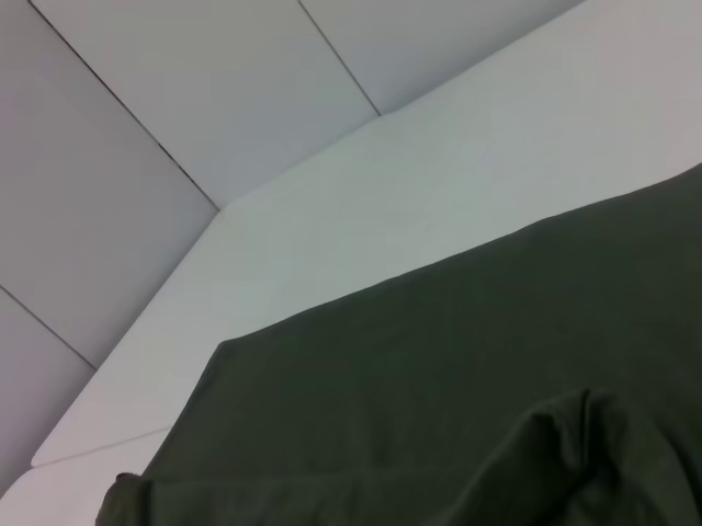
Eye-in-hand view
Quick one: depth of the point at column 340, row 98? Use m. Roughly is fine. 1.02 m.
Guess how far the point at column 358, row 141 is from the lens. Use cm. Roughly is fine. 100 cm.
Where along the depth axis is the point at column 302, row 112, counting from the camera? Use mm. 1059 mm.
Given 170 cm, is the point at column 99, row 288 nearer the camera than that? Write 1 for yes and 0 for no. 1
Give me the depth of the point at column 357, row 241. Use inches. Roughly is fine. 28 in.
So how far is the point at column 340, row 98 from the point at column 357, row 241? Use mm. 384 mm.
